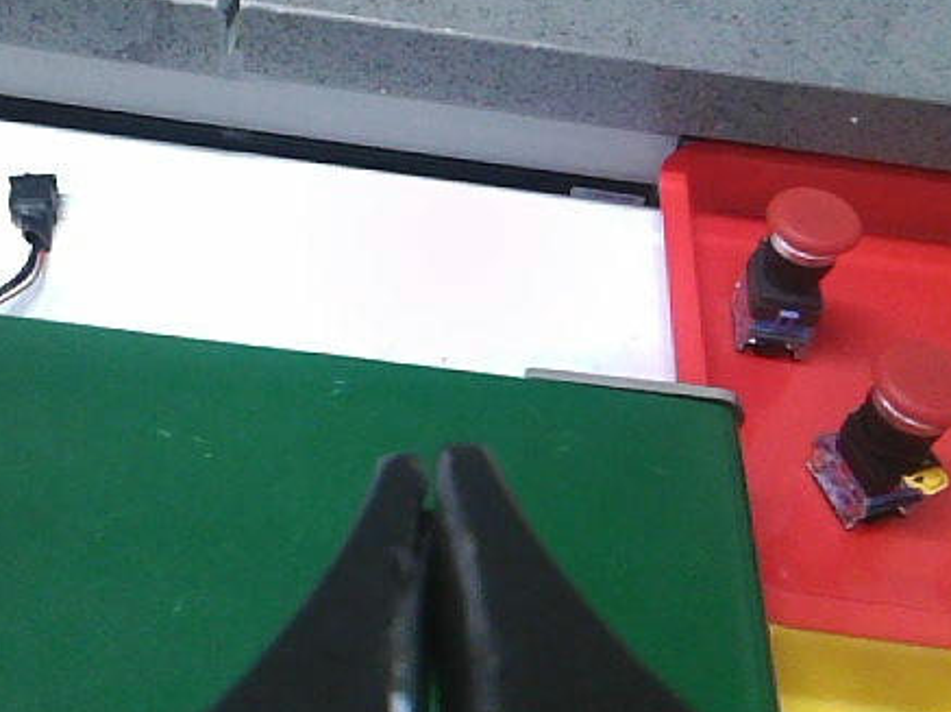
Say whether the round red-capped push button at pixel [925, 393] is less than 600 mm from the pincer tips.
Yes
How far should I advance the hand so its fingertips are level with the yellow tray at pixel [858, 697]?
That'd be 201 mm.
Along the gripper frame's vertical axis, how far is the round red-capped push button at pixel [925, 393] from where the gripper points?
It's 113 mm down in the gripper's frame.
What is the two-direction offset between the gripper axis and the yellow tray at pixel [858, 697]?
Move the gripper 145 mm to the right and 209 mm down.
